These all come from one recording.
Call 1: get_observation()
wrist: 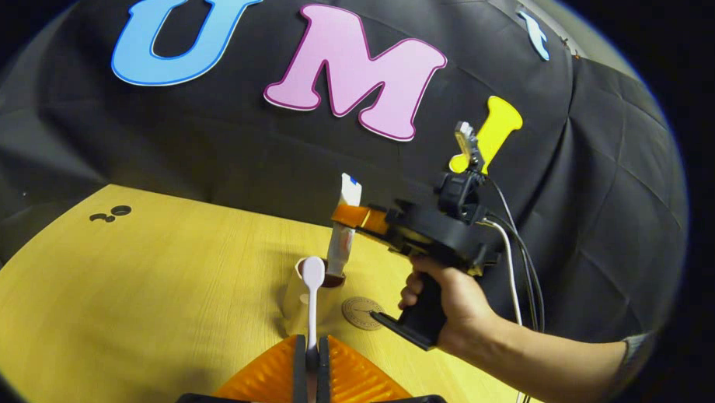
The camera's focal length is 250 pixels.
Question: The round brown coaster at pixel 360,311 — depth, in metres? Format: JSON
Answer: {"estimate_m": 0.425}

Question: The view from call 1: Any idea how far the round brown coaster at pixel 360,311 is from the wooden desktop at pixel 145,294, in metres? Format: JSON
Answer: {"estimate_m": 0.382}

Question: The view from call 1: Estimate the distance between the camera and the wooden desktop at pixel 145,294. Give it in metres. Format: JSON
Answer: {"estimate_m": 0.247}

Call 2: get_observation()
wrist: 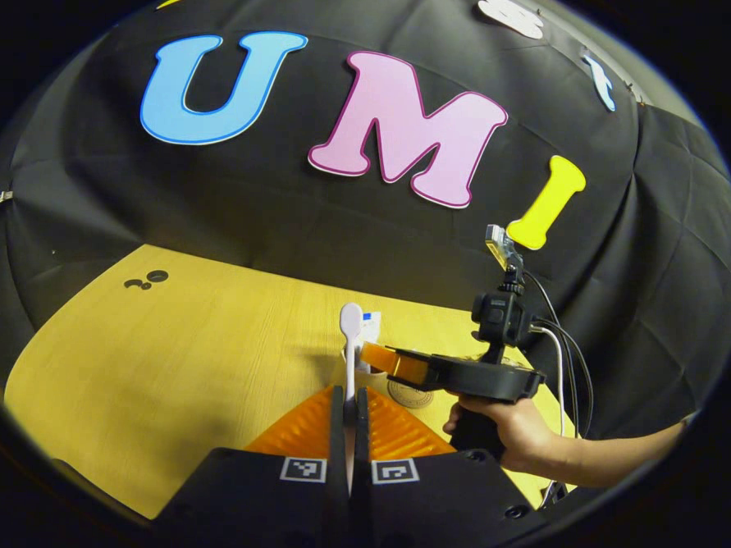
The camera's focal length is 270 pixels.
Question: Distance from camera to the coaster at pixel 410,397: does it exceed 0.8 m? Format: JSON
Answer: {"estimate": false}

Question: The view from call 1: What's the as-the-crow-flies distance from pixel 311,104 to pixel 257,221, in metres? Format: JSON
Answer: {"estimate_m": 0.352}

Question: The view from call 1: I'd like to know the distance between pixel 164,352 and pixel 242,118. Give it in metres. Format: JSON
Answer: {"estimate_m": 0.505}

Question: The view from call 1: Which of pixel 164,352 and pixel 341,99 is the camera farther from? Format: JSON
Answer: {"estimate": "pixel 341,99"}

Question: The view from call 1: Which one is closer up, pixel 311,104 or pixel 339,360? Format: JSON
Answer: {"estimate": "pixel 339,360"}

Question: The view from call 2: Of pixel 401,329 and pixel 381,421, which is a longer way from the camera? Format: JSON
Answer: {"estimate": "pixel 401,329"}

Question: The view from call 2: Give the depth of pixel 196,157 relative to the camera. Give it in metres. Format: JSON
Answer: {"estimate_m": 0.400}

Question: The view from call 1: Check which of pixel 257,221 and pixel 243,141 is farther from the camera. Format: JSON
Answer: {"estimate": "pixel 257,221"}

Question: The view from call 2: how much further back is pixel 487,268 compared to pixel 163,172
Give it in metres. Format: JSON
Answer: {"estimate_m": 0.265}

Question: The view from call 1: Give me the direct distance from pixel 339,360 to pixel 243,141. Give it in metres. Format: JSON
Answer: {"estimate_m": 0.526}

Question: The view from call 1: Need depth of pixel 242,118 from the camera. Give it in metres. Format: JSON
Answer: {"estimate_m": 0.464}

